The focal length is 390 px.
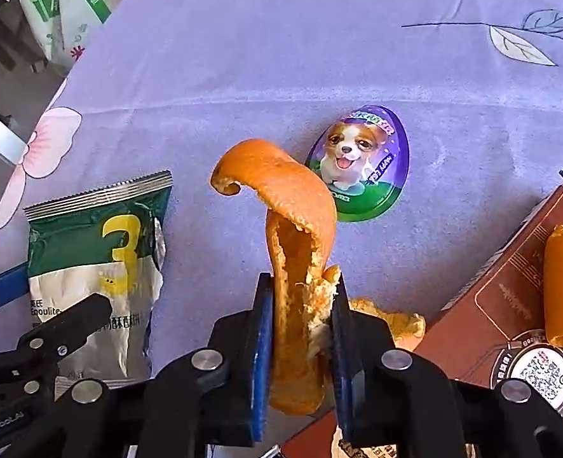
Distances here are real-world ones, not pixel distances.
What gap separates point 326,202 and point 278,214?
0.049ft

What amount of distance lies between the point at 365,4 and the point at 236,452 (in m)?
0.292

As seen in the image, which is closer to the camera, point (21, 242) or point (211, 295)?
point (211, 295)

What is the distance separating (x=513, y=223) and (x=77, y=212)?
0.235 metres

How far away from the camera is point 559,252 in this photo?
12.1 cm

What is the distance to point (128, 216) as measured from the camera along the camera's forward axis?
0.656ft

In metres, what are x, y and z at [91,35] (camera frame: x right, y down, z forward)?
(-0.467, -0.452, 0.780)

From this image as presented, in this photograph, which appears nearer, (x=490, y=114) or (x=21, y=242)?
(x=490, y=114)

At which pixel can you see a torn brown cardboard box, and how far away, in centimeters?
(509, 326), 12.7 centimeters

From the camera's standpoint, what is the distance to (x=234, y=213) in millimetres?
208

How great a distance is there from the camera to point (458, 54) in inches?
8.34

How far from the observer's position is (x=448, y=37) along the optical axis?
21.8cm

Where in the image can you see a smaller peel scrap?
(398, 320)

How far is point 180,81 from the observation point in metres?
0.260

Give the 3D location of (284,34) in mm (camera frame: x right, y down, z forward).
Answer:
(1, -137, 253)

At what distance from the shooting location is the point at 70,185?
0.820 ft

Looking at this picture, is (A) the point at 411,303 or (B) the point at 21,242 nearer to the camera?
(A) the point at 411,303

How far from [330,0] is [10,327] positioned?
0.334 metres

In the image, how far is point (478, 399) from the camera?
7.0cm
